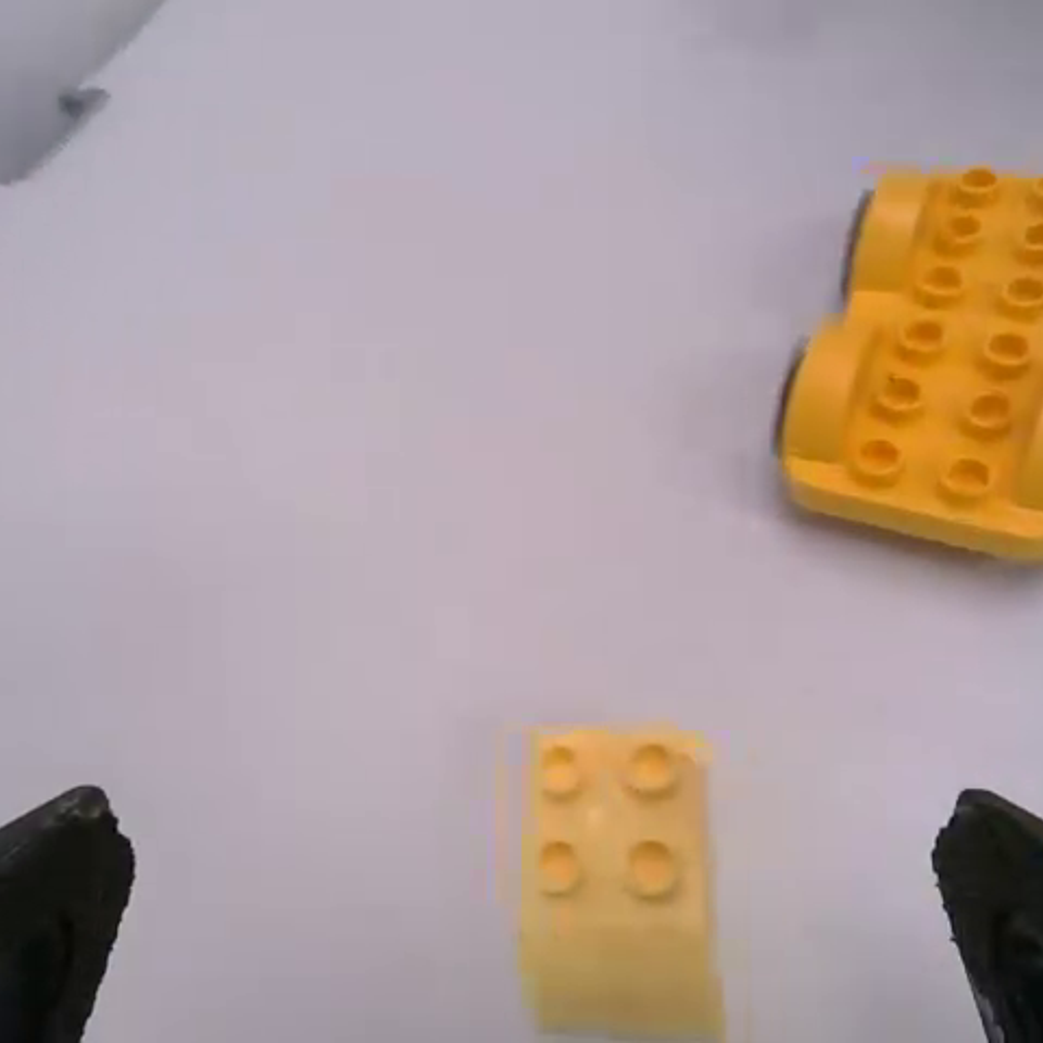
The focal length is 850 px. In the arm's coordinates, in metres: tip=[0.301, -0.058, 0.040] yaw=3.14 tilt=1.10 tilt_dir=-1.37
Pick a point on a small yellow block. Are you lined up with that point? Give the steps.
Small yellow block: at (618, 885)
Spot straight below the gripper: (631, 905)
Error right in the picture: about -0.002 m
Error up in the picture: about 0.003 m
Picture right, in the arm's axes = (cos(yaw), sin(yaw)) = (cos(3.14), sin(3.14)) = (-1.000, 0.002)
Picture up, in the arm's axes = (-sin(yaw), cos(yaw)) = (-0.002, -1.000)
Move = error right * picture right + error up * picture up = -0.002 * (-1.000, 0.002) + 0.003 * (-0.002, -1.000) = (0.002, -0.003) m
New position = tip + move = (0.301, -0.058) + (0.002, -0.003) = (0.303, -0.061) m
Distance to move = sqrt(0.002^2 + (-0.003)^2) = 0.004 m
Lined up (within 0.02 m)? 0.004 < 0.02, so yes
